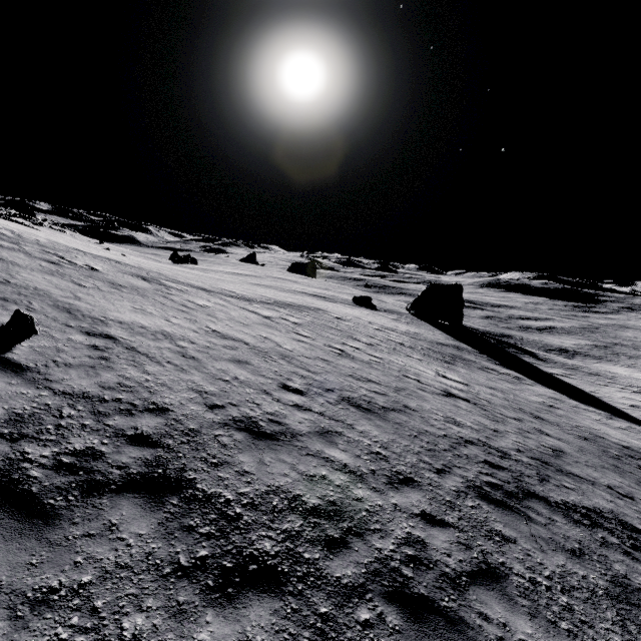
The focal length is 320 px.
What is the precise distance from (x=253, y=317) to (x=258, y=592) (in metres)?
13.9

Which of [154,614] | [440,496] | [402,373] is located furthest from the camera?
[402,373]

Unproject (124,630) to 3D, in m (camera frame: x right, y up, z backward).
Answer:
(-2.12, -3.36, -3.47)

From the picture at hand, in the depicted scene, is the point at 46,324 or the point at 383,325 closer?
the point at 46,324

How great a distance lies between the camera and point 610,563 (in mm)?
6965

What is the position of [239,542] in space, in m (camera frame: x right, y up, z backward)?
(-1.20, -3.31, -4.78)

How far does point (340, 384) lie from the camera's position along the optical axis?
11.8 m

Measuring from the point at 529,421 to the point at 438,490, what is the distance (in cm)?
992

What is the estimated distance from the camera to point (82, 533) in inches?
167

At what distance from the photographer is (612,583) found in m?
6.40

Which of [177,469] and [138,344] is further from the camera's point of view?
[138,344]

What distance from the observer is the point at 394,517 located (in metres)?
6.20

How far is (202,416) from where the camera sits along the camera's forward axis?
7.39m

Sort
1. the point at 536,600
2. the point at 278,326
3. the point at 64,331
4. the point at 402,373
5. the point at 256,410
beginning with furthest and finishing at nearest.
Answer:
1. the point at 278,326
2. the point at 402,373
3. the point at 64,331
4. the point at 256,410
5. the point at 536,600

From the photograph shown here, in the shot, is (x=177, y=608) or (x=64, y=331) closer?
(x=177, y=608)

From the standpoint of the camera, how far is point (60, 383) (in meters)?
6.95

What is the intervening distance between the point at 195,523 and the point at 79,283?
497 inches

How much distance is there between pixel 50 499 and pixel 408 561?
218 inches

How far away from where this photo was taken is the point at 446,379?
1722cm

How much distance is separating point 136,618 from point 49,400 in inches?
183

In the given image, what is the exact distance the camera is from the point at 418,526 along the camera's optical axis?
616 cm

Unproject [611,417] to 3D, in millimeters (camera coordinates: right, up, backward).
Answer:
(18823, -6253, -20734)

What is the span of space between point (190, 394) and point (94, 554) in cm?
419
